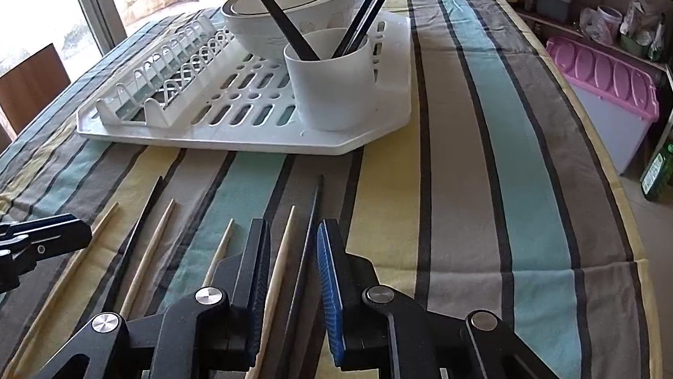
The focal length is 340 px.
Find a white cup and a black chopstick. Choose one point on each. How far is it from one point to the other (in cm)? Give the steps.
White cup: pixel (334, 91), depth ≈ 24.4 cm
Black chopstick: pixel (266, 2), depth ≈ 26.9 cm
Gap across the image ≈ 9.7 cm
Depth gap = 26.9 - 24.4 = 2.5 cm
Distance = sqrt(gap across the image^2 + depth gap^2) = sqrt(9.7^2 + 2.5^2) = 10.0 cm
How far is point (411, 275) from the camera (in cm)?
17.5
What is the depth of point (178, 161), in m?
0.293
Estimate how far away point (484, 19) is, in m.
0.411
